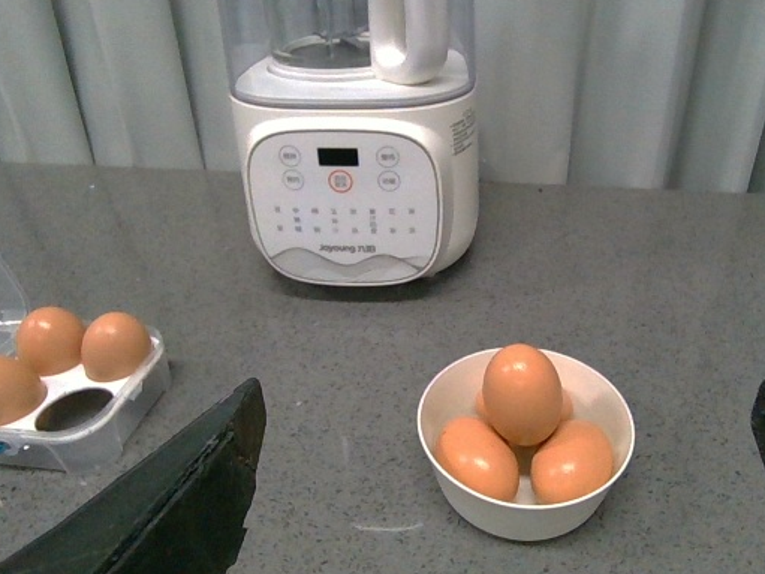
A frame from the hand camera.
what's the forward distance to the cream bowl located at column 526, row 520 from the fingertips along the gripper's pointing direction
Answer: about 114 millimetres
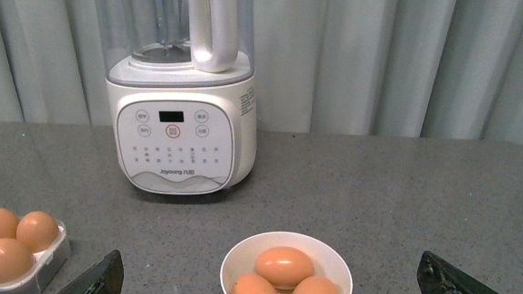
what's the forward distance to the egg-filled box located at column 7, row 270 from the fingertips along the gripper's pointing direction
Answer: about 174 millimetres
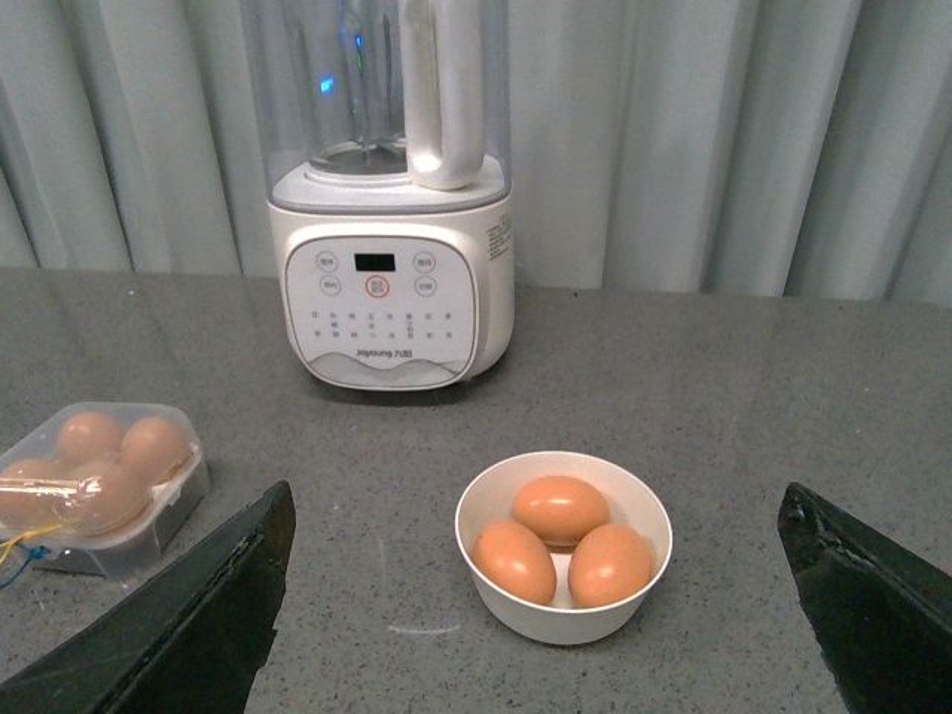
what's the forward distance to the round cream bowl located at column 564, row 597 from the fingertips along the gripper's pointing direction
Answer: about 144 millimetres
